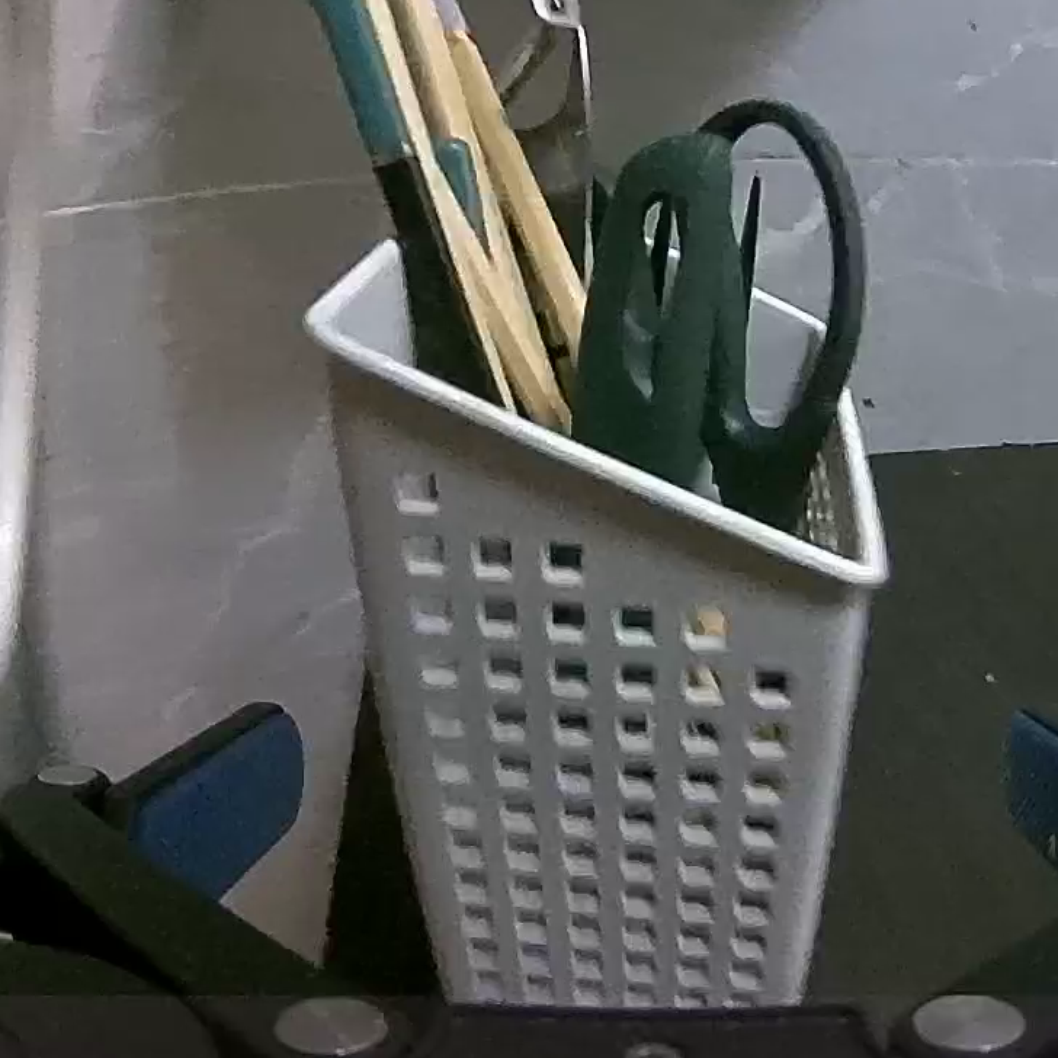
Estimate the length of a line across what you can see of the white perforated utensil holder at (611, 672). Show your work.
Physical size ≈ 7.8 cm
Edge pixels: (371, 662), (885, 567)
Size in pixels = √((885 − 371)² + (662 − 567)²) = 523 px
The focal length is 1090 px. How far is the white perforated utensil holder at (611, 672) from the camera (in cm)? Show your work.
Distance = focal length × physical size / size in pixels = 1090 × 7.8 / 523 = 16.3 cm
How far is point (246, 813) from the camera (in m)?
0.120
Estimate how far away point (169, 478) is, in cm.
48.2
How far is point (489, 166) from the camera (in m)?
0.198
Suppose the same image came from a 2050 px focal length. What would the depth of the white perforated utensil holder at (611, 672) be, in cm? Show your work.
Distance = focal length × physical size / size in pixels = 2050 × 7.8 / 523 = 30.6 cm
